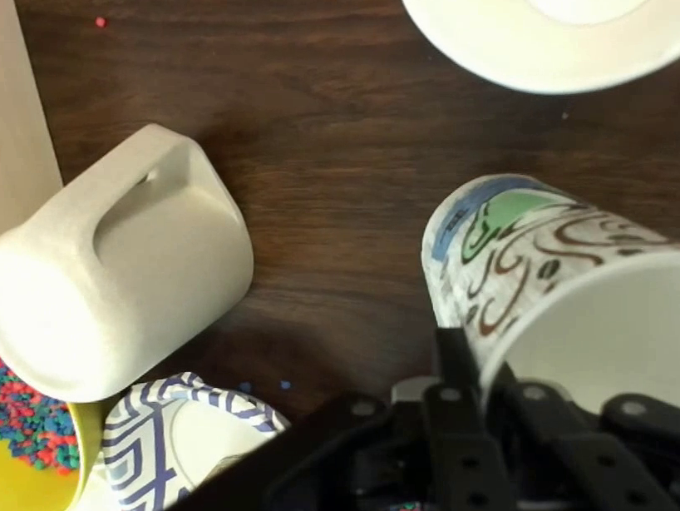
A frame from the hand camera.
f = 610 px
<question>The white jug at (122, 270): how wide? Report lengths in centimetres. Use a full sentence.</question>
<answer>The width of the white jug at (122, 270) is 8.1 cm.</answer>
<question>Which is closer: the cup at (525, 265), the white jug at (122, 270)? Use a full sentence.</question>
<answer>Comparing how far the cup at (525, 265) and the white jug at (122, 270) are from the camera, the nearer is the cup.</answer>
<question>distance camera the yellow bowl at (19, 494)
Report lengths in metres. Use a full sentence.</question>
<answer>The yellow bowl at (19, 494) has a depth from the camera of 0.388 m.</answer>
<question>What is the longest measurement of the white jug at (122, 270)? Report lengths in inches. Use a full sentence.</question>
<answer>The maximum extent of the white jug at (122, 270) is roughly 4.9 in.</answer>
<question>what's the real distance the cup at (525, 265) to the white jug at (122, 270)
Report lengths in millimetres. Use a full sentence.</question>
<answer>From the cup at (525, 265) to the white jug at (122, 270) it is 164 mm.</answer>
